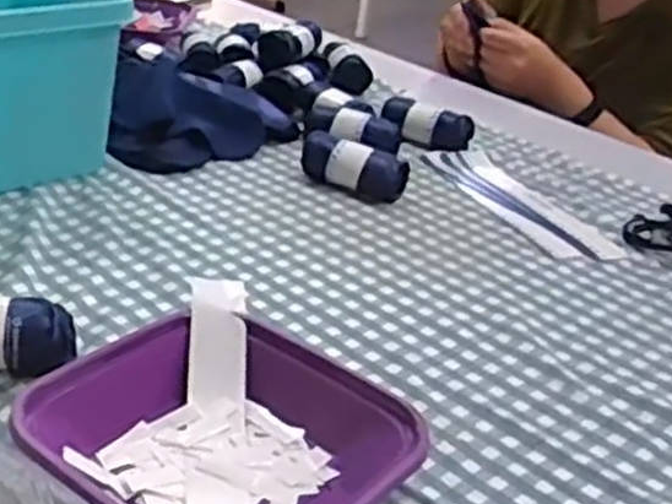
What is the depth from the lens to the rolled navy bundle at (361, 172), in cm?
89.3
